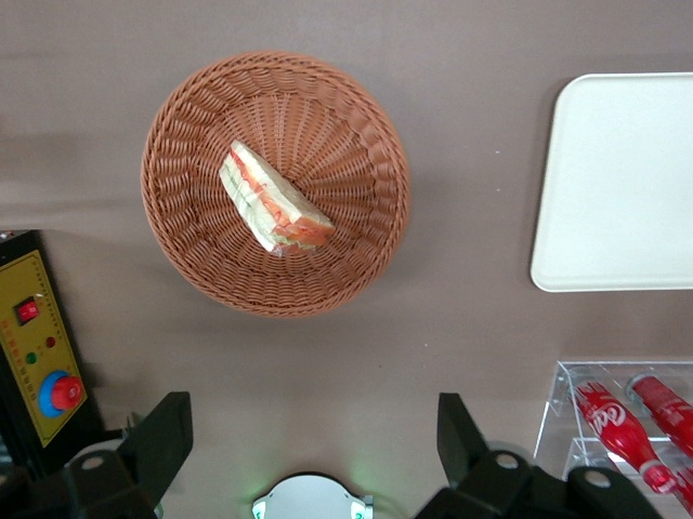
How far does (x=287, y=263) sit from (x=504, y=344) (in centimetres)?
32.6

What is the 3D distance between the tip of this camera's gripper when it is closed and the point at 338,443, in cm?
54.7

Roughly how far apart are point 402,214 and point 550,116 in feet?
0.688

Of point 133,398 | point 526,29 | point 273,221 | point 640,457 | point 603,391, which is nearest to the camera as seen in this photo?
point 273,221

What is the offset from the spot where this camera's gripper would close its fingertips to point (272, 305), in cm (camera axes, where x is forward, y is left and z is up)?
(34.5, 8.1, 0.4)

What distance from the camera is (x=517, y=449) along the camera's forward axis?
66.9 cm

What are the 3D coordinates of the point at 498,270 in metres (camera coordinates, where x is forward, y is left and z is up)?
(0.554, -0.197, -0.008)

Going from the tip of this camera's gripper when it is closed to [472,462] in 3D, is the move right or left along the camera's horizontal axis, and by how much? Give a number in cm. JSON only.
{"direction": "right", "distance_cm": 4.5}

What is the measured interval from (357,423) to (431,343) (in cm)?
17.6

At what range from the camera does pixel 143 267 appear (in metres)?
0.546

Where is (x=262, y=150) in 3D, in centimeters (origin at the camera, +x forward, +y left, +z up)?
(48.2, 10.0, 13.2)

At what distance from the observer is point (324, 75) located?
416mm

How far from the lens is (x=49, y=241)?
53.1cm

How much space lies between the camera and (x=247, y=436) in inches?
25.68

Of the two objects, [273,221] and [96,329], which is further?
[96,329]

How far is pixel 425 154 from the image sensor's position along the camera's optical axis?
0.497m

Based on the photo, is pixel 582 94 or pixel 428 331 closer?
pixel 582 94

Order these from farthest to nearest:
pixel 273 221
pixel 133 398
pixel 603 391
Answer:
1. pixel 133 398
2. pixel 603 391
3. pixel 273 221

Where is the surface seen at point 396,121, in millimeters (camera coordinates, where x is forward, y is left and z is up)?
(483, -55, 166)

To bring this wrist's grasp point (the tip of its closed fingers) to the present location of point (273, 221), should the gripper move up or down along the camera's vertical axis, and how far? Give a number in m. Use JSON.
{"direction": "up", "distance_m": 0.094}

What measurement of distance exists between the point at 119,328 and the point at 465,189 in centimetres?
49.8

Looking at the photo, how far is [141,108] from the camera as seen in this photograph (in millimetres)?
474

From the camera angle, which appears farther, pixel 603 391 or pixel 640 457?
pixel 603 391

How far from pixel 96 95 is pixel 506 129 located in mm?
467

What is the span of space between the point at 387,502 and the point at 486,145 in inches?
23.35

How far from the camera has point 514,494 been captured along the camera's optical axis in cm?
9.2

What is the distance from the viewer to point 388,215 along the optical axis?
482 millimetres
